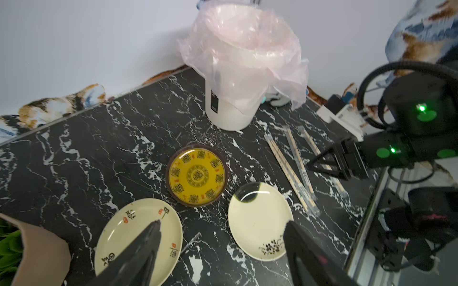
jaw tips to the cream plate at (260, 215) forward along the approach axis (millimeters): 190
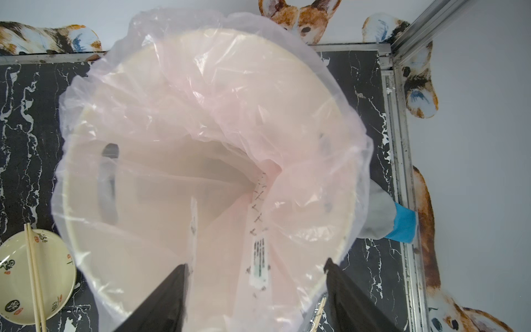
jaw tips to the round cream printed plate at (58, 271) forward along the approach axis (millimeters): 155
